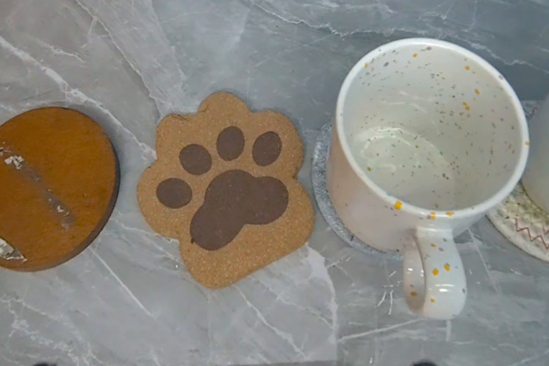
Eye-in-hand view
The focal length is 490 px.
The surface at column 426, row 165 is 1.6 centimetres above the table.
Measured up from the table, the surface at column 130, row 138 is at 0.0 centimetres.
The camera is 31.8 centimetres above the table.
